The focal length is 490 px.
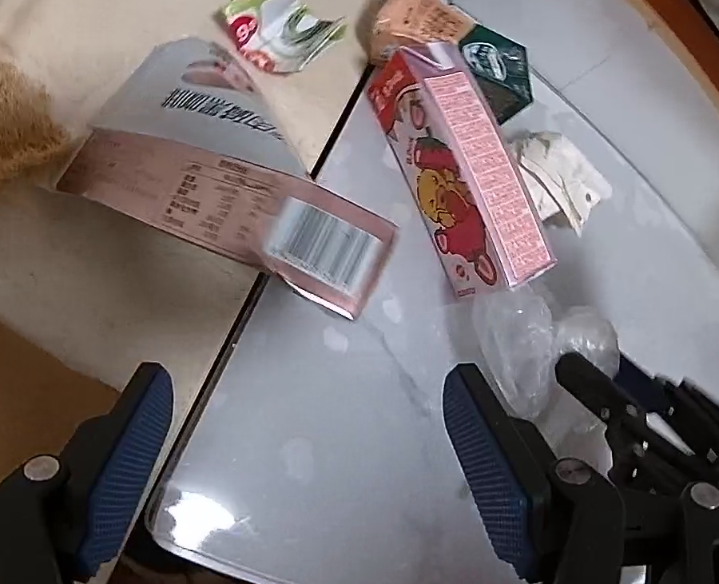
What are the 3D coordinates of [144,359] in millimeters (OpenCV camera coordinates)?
(-91, 30, 195)

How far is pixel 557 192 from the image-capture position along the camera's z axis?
0.910 ft

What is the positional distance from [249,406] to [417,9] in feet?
0.78

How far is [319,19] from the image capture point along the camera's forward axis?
26.4 cm

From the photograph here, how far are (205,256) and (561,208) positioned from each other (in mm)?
209

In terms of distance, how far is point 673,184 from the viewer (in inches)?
15.00

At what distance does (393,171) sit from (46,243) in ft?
0.61

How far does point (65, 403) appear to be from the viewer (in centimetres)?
17.2

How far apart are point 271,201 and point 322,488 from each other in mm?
146

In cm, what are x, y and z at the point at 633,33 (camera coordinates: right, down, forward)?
(20.1, -17.4, 27.1)

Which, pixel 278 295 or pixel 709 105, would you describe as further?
pixel 709 105

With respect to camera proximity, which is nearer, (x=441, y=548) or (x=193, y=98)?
(x=193, y=98)

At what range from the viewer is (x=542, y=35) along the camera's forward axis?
0.31m

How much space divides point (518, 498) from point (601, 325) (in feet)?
0.61

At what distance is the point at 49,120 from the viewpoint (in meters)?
0.17

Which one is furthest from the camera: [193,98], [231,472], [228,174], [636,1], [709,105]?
[709,105]

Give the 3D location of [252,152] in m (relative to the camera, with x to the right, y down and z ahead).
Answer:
(-0.036, -0.048, 0.159)

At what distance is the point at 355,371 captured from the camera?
9.50 inches

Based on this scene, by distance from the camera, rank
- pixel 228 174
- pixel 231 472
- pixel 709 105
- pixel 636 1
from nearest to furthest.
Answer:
pixel 228 174, pixel 231 472, pixel 636 1, pixel 709 105

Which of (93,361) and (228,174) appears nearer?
(228,174)

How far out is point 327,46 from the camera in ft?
0.85

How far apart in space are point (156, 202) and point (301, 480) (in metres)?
0.14

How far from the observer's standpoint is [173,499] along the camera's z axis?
0.19m
